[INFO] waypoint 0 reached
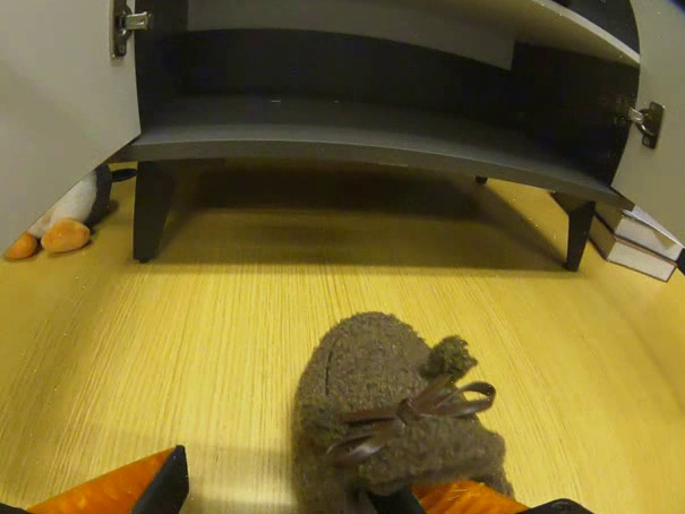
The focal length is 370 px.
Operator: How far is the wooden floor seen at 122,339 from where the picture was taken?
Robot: 8.1 in
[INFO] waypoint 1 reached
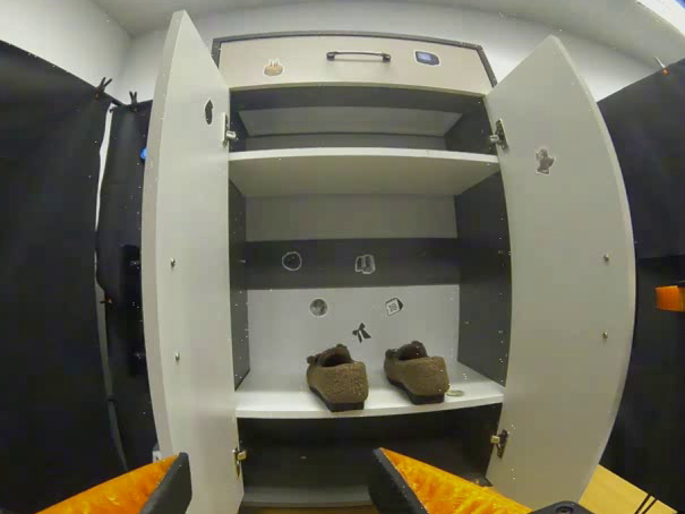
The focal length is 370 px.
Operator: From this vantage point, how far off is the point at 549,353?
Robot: 16.7 in
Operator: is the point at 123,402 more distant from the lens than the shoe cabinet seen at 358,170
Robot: yes
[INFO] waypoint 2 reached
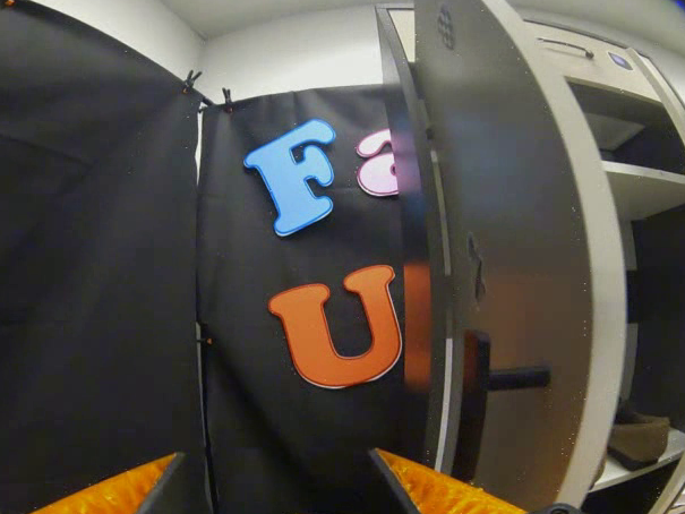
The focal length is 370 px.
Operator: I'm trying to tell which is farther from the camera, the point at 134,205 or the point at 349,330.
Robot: the point at 349,330
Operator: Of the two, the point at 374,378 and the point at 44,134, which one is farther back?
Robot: the point at 374,378
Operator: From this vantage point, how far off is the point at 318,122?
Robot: 39.0 in
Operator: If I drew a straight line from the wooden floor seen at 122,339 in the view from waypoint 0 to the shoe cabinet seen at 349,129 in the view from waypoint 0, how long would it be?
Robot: 9.6 in
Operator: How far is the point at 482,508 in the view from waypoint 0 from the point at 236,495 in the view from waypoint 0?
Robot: 4.7 in
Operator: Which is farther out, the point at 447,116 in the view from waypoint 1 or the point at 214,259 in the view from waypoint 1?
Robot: the point at 447,116 in the view from waypoint 1
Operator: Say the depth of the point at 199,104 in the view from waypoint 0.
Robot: 13.2 in
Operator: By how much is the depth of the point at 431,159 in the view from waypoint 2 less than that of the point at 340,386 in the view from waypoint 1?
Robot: 5.6 in
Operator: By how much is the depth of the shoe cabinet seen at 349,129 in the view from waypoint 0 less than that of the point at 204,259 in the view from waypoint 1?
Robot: 5.3 in
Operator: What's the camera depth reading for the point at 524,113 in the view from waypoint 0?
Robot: 17.3 in
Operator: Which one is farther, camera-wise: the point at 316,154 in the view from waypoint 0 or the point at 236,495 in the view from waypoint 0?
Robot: the point at 316,154 in the view from waypoint 0
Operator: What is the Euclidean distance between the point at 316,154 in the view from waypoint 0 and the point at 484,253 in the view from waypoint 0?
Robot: 8.7 in
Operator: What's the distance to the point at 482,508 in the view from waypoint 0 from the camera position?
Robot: 3.2 in
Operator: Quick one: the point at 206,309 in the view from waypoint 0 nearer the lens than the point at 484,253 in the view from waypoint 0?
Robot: yes
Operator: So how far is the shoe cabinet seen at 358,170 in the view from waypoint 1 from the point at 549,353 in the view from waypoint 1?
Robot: 18.2 in
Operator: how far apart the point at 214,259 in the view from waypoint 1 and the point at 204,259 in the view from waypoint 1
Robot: 1.5 in
